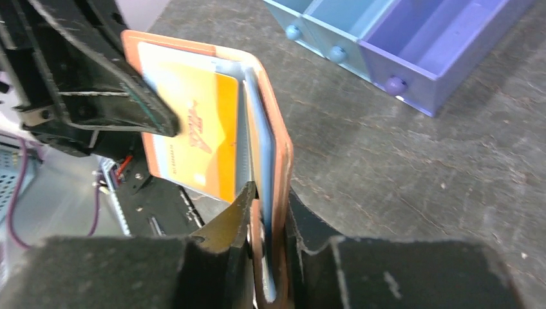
distance from camera to point x=182, y=38?
A) 53 cm
B) 32 cm
C) 19 cm
Answer:
A
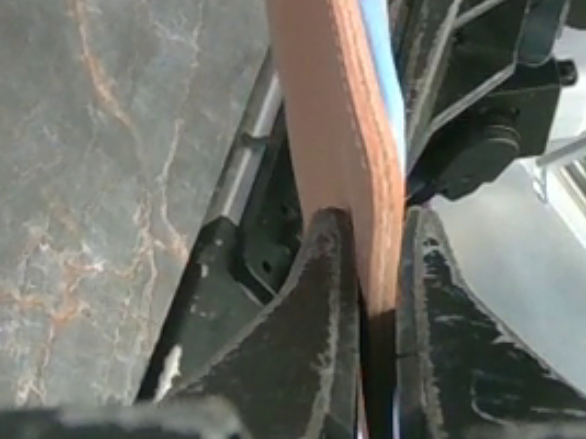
distance from camera to point x=36, y=27?
A) 67 cm
B) 113 cm
C) 192 cm
D) 40 cm
Answer:
D
